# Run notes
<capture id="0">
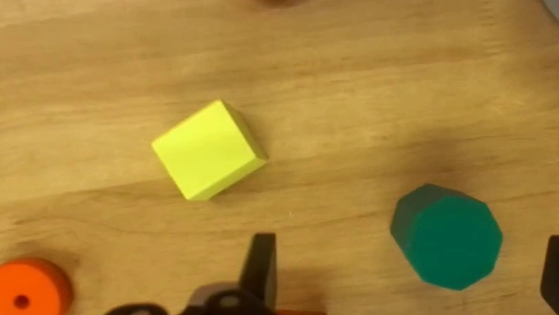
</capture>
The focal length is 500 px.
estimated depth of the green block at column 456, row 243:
7.5 inches
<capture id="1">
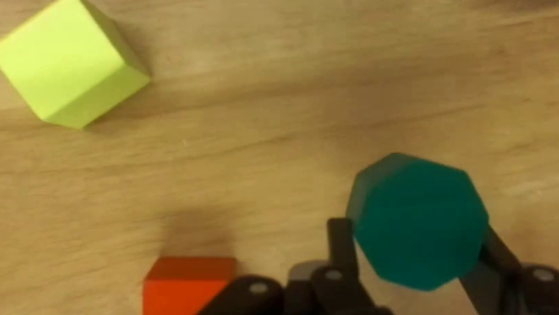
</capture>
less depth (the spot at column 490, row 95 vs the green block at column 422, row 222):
the green block at column 422, row 222
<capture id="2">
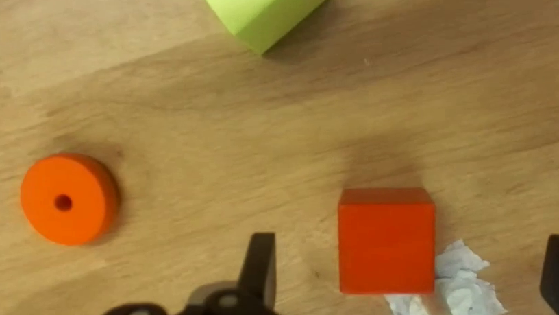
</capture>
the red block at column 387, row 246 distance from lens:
6.4 inches
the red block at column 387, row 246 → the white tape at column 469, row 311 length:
2.2 inches
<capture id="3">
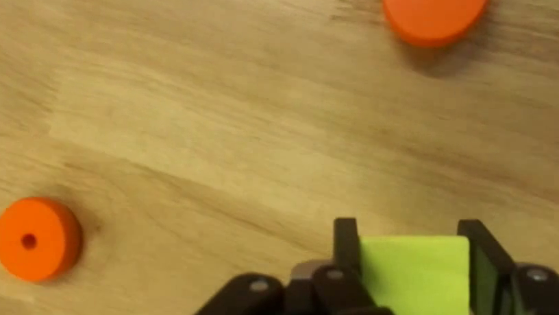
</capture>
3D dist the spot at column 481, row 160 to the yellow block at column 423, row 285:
2.8 inches
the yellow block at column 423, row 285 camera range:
5.4 inches
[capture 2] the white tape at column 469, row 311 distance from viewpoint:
7.5 inches
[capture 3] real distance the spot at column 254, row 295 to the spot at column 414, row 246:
2.0 inches
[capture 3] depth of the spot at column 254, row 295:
4.5 inches
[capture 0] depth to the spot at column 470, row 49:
8.8 inches
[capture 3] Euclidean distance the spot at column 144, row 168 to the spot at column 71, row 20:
2.9 inches
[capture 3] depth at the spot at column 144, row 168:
8.7 inches
